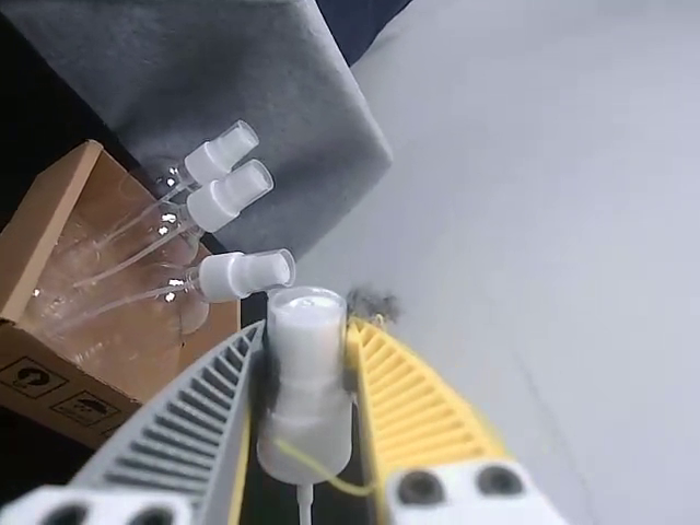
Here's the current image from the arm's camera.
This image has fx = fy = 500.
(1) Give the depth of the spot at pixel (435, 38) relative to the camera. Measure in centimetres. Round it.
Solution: About 128 cm.
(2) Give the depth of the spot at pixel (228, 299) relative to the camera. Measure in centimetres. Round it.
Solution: About 23 cm.
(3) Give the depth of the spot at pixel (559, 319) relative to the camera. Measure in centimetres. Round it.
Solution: About 78 cm.
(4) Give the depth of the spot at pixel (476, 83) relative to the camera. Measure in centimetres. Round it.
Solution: About 114 cm.
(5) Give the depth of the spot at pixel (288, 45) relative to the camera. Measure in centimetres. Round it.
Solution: About 34 cm.
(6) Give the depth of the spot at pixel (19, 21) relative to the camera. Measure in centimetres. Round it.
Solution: About 34 cm.
